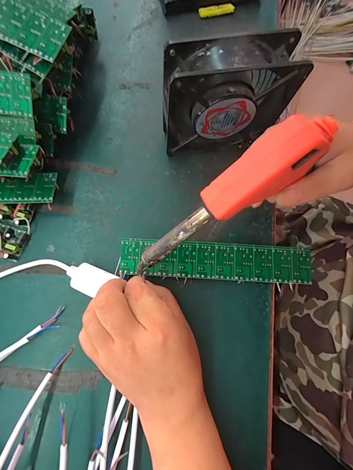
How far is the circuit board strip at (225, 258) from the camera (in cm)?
25.3
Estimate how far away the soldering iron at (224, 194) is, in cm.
18.3
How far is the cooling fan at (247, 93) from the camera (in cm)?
24.5
